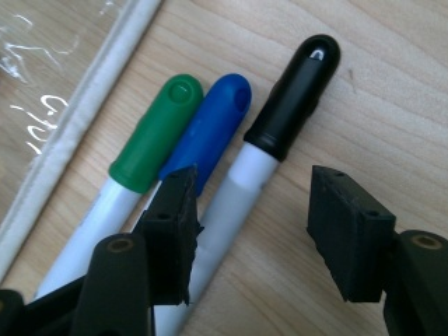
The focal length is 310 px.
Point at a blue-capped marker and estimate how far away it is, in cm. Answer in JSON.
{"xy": [212, 132], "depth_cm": 10.8}
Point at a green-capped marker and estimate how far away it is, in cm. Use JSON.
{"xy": [156, 132], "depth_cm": 11.0}
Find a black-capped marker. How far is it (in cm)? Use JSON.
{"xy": [261, 168], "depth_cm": 10.7}
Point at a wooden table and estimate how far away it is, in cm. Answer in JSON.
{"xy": [422, 90], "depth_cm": 11.4}
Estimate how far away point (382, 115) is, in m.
0.115
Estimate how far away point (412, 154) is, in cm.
11.3
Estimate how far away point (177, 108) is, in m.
0.110
